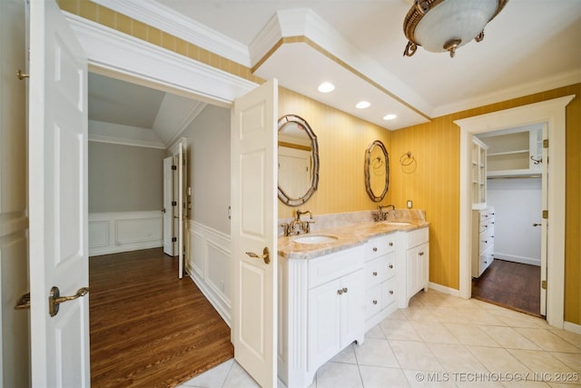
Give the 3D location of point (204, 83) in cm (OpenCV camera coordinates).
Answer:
(-62, -80, 149)

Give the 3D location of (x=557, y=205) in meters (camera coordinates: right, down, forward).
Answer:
(2.62, 0.12, 2.02)

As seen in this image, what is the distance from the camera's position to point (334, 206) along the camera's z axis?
245cm

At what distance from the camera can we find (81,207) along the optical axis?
3.33 feet

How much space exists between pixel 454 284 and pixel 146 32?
3945 millimetres

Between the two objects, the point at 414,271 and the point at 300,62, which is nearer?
the point at 300,62

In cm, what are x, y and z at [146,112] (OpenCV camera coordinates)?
(-266, -151, 382)

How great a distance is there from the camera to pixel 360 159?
9.08ft

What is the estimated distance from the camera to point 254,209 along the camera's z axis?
137 cm

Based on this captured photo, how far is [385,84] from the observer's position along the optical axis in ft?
6.72

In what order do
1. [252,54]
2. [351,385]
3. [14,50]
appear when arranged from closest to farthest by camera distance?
[14,50] < [351,385] < [252,54]

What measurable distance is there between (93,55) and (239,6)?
34.7 inches

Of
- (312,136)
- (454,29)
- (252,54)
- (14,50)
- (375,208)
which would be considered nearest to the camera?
(14,50)

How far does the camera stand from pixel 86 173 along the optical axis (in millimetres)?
1094

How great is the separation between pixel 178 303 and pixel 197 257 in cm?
69

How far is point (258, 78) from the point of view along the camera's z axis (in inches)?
70.4

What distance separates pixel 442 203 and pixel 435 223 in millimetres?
289

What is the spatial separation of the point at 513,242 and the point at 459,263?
2409 mm

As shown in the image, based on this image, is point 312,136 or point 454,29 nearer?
point 454,29

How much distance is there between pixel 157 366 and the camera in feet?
5.12

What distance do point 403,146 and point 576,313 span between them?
241cm

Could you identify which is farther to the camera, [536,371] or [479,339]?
[479,339]

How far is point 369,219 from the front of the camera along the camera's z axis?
2904mm
